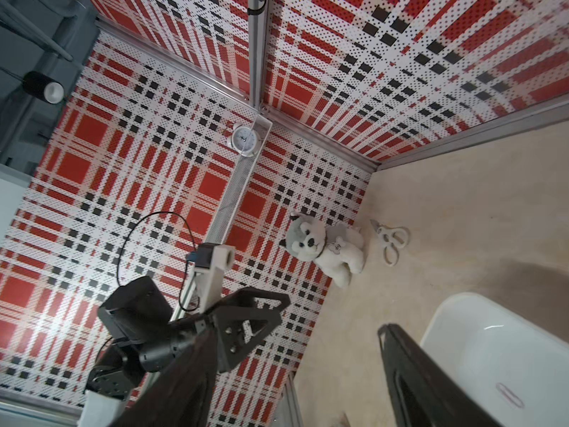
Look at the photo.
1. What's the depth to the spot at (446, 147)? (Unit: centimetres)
50.9 cm
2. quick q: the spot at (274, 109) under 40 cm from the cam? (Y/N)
N
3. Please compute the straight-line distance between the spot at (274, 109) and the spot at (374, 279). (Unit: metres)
0.573 m
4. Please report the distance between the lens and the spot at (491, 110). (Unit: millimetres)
431 mm
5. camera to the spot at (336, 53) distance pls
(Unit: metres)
0.460 m
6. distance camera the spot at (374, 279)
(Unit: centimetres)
57.1 cm
